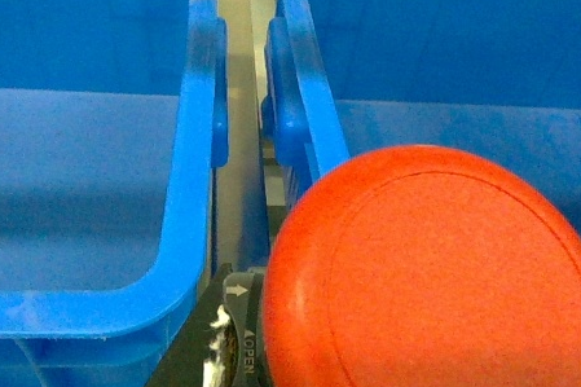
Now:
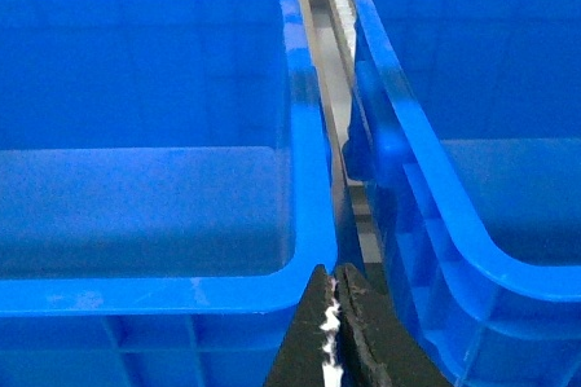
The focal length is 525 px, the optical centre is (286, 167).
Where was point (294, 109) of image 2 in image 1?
[185, 75]
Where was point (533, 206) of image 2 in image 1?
hidden
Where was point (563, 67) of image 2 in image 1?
[492, 35]
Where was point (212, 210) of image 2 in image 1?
[114, 165]
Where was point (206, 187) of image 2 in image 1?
[109, 139]
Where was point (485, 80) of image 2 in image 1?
[414, 42]
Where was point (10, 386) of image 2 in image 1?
out of view
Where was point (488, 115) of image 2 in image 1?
[414, 78]
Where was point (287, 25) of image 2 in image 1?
out of view
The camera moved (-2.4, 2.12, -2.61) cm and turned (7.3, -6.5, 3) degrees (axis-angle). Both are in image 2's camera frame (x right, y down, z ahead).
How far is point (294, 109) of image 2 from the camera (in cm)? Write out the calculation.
In image 1: (185, 75)
Lens distortion: small
With the camera's turn undone = (185, 75) rotated by (-7.3, 6.5, -3) degrees = (244, 147)
Disparity in x = 244 − 294 = -50 px
Pixels from centre = 244 − 286 = -42 px
Depth = (focal length × move right − pixels from centre × move ahead) / disparity = (525 × (-2.4) − (-42) × (-2.61)) / (-50) = (-1260 − 109.62) / (-50) = -1369.62 / (-50) = 27.4 cm
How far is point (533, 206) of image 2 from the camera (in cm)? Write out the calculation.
In image 1: hidden, so can't triangulate
Estimated depth ≈ 45.8 cm
